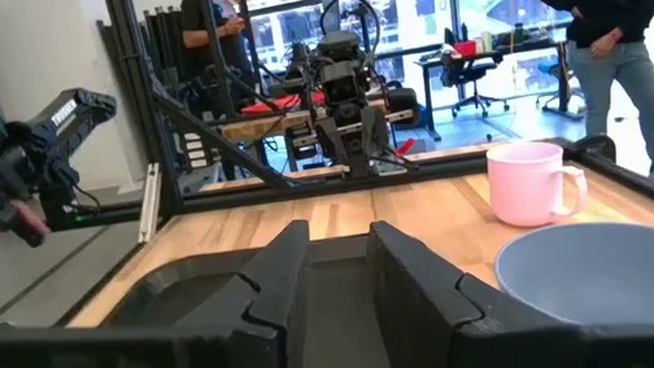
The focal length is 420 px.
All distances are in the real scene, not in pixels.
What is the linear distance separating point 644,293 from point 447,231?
240 mm

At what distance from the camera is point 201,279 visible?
21.26 inches

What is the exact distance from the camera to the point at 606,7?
2475mm

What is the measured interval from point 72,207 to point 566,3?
2926 mm

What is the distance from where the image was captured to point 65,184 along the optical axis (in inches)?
30.89

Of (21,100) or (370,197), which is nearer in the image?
(370,197)

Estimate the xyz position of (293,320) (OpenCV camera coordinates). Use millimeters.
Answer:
(-6, 23, 72)

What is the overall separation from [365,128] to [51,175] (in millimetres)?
601

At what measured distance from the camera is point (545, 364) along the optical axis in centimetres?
4.2

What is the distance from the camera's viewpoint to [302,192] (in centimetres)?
76.5

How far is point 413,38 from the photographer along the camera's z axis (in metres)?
4.356

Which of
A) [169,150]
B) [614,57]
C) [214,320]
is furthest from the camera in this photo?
[614,57]

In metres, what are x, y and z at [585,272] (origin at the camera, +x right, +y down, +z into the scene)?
(0.222, 0.076, 0.371)

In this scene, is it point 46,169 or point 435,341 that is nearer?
point 435,341

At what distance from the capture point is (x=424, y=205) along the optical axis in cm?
65.7

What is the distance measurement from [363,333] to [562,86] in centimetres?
459.2

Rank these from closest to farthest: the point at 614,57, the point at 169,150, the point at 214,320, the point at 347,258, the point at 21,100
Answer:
the point at 214,320
the point at 347,258
the point at 169,150
the point at 614,57
the point at 21,100

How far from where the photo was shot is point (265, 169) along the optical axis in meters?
0.754

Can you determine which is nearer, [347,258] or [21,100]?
[347,258]

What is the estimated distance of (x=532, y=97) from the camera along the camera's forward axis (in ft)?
14.116

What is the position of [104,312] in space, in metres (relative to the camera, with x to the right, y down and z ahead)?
(-0.264, 0.153, 0.491)

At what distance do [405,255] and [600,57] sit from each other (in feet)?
10.134

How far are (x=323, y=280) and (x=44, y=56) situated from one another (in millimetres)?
3970
